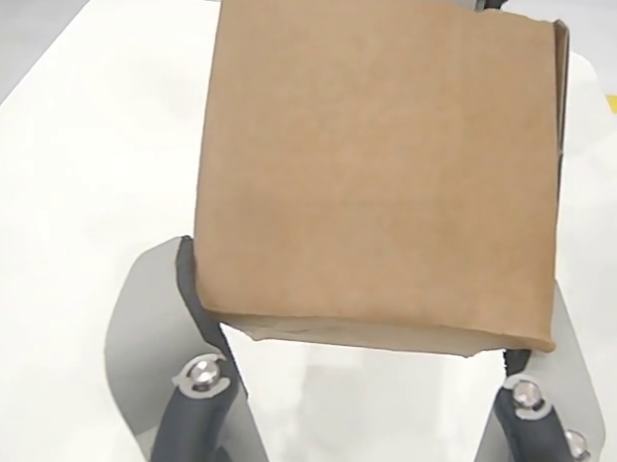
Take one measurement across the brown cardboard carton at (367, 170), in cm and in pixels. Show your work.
True span: about 7.7 cm
Opposite edges: (200, 156), (557, 186)
Apparent span = sqrt((557 - 200)^2 + (186 - 156)^2) = 358 px
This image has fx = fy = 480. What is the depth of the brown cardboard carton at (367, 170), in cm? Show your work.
Depth = focal length * true span / apparent span = 480 * 7.7 / 358 = 10.3 cm
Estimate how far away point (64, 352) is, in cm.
29.3
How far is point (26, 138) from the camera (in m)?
0.395
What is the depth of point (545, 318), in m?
0.099
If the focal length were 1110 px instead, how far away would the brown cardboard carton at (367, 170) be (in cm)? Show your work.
Depth = focal length * true span / apparent span = 1110 * 7.7 / 358 = 23.9 cm
